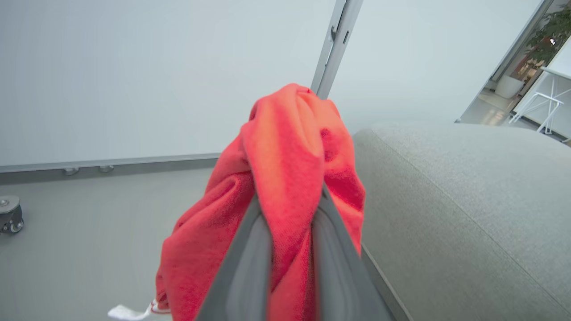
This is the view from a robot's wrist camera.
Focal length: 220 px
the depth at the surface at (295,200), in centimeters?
8.1

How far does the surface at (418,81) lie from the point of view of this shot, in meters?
0.877

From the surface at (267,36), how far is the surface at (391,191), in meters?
0.491

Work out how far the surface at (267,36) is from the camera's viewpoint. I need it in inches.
22.2

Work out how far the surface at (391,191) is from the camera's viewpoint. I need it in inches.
18.1

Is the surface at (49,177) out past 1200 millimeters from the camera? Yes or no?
no

